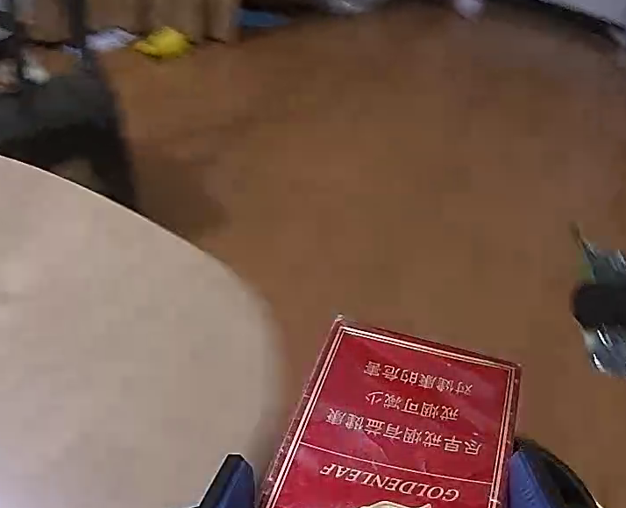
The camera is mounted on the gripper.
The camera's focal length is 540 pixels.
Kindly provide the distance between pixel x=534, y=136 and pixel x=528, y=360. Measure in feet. Close to 2.6 feet.
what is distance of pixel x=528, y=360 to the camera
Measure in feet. That's 2.4 feet.
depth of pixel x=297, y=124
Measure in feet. It's about 4.1 feet away.
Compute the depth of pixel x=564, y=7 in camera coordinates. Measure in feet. About 8.1 feet from the camera.
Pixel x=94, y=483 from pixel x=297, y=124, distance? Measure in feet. About 3.8 feet apart.
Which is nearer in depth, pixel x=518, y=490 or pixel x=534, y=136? Pixel x=518, y=490 is the nearer one.
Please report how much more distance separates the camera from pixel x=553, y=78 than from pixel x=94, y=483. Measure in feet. About 5.1 feet further away.
